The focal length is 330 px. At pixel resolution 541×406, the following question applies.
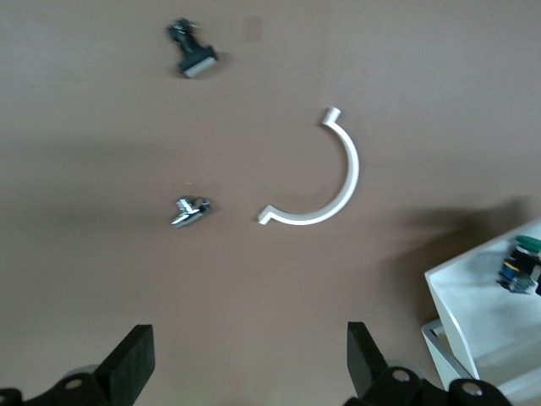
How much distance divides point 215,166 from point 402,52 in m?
0.302

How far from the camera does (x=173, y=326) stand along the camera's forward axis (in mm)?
543

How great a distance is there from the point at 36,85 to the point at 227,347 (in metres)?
0.481

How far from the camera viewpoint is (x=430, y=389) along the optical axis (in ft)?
0.340

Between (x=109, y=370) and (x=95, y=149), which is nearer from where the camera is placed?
(x=109, y=370)

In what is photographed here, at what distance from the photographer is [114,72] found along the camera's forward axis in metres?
0.419

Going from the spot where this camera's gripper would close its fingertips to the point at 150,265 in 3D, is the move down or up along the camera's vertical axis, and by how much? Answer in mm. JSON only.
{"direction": "down", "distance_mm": 28}

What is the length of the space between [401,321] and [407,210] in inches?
8.39

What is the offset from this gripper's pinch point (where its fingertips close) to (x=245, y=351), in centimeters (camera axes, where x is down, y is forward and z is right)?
(19.2, 40.9, -3.8)

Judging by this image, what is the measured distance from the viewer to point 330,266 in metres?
0.538

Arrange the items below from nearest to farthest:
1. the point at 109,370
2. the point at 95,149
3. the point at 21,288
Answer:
the point at 109,370, the point at 95,149, the point at 21,288

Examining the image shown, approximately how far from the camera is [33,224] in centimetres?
46.9

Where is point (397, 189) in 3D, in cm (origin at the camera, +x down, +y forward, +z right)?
(-2.6, 50.8, 19.4)

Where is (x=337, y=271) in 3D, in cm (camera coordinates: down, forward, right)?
(10.8, 54.3, 10.7)

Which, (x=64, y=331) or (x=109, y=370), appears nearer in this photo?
(x=109, y=370)

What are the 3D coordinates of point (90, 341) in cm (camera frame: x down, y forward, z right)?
(22.2, 53.7, -30.3)

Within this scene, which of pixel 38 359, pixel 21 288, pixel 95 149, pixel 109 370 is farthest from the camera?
pixel 38 359

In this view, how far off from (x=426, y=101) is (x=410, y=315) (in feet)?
1.201

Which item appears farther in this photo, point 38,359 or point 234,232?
point 38,359

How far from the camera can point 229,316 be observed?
0.549 m

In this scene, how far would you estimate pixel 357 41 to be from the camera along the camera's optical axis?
1.431 feet

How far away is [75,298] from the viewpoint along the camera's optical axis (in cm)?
51.0

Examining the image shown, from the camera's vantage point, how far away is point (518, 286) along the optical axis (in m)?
0.461

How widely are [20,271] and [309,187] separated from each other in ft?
1.486

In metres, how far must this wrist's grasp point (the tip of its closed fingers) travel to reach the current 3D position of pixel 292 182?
0.340

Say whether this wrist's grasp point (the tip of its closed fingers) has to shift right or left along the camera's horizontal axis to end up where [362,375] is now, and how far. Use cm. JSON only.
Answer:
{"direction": "right", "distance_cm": 4.4}

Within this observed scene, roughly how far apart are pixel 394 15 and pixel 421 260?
1.237ft
